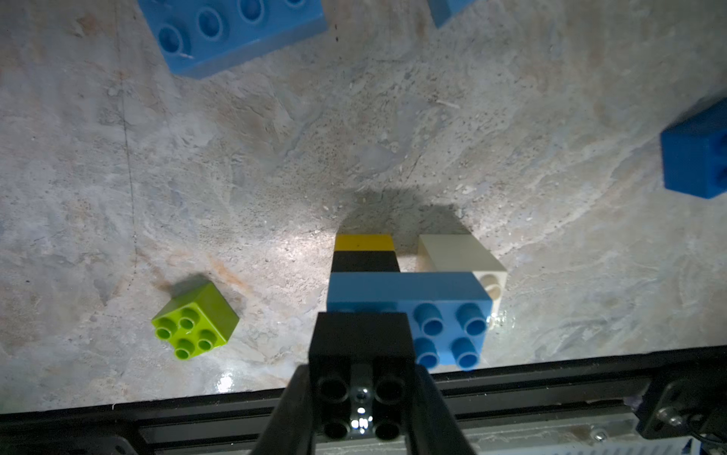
<question>whether the lime green square brick at column 196, row 321 is farther from the viewer than the black square studded plastic brick at column 362, row 346
True or false?</question>
<answer>True.</answer>
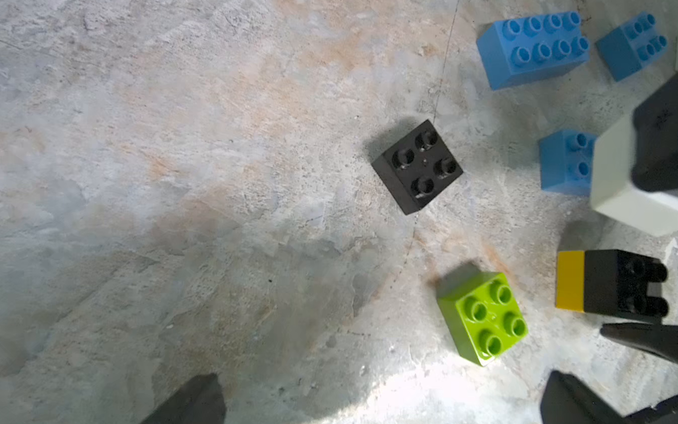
<question>whether the long blue brick at column 533, row 46 is farther from the viewer than the lime green brick at column 481, row 316
True or false?</question>
<answer>True.</answer>
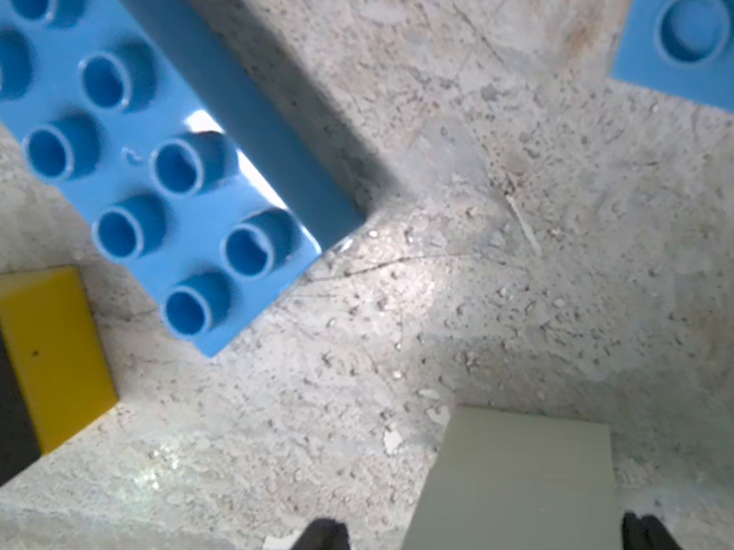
<question>whether the surface at column 95, row 36 is farther from the viewer than the surface at column 249, row 393
True or false?</question>
<answer>False.</answer>
